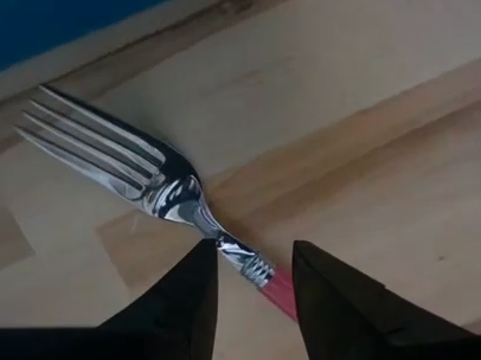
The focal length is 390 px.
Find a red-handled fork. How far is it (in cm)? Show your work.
Position in the image: (156, 194)
Edge pixels: (157, 217), (191, 166)
Size in the image = √((191 − 157)² + (217 − 166)²) = 61 px
Real size ≈ 2.3 cm
Depth = focal length × real size ÷ size in the image = 390 × 2.3 ÷ 61 = 14.7 cm
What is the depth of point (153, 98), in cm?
13.7
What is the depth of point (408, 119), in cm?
13.4
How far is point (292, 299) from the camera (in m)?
0.150
